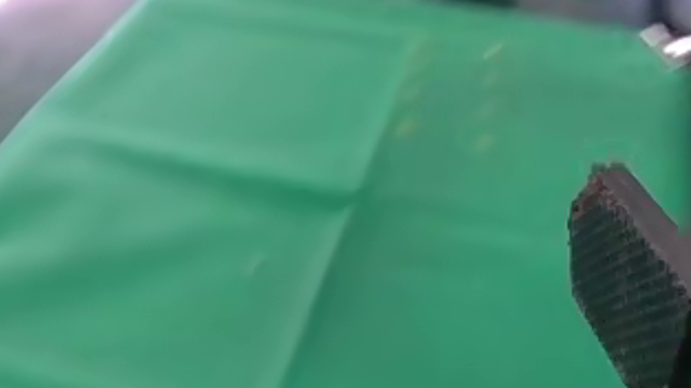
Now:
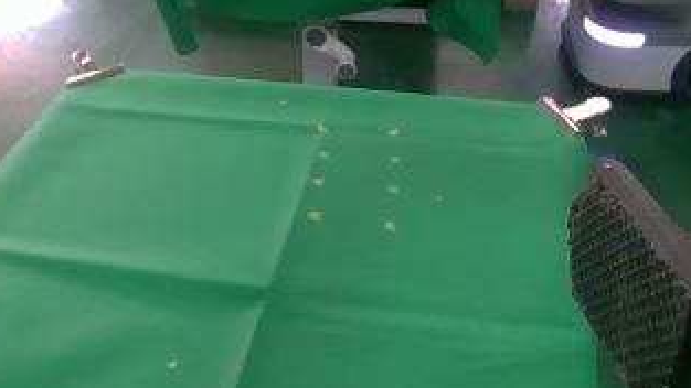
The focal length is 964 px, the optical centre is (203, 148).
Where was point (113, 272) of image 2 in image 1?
[198, 167]
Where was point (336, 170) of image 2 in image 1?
[427, 85]
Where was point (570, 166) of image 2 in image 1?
[665, 101]
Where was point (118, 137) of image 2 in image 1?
[206, 36]
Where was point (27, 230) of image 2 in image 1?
[114, 120]
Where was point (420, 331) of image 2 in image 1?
[508, 250]
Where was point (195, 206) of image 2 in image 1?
[282, 109]
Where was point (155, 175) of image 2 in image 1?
[243, 76]
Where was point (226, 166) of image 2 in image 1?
[315, 72]
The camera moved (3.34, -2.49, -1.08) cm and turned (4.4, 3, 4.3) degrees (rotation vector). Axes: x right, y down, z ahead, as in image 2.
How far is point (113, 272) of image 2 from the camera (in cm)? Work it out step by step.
Match in image 1: (198, 167)
Lens distortion: small
Without the rotation = (198, 167) rotated by (-4.4, -3, -4.3) degrees = (152, 244)
Disparity in x = 152 − 113 = 39 px
Pixels from centre = 152 − 203 = -51 px
Depth = (focal length × move right − pixels from centre × move ahead) / disparity = (964 × 3.34 − (-51) × (-1.08)) / 39 = (3219.76 − 55.08) / 39 = 3164.68 / 39 = 81.1 cm
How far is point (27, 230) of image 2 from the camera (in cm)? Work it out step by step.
Match in image 1: (114, 120)
Lens distortion: small
Without the rotation = (114, 120) rotated by (-4.4, -3, -4.3) degrees = (64, 203)
Disparity in x = 64 − 27 = 37 px
Pixels from centre = 64 − 203 = -139 px
Depth = (focal length × move right − pixels from centre × move ahead) / disparity = (964 × 3.34 − (-139) × (-1.08)) / 37 = (3219.76 − 150.12) / 37 = 3069.64 / 37 = 83.0 cm
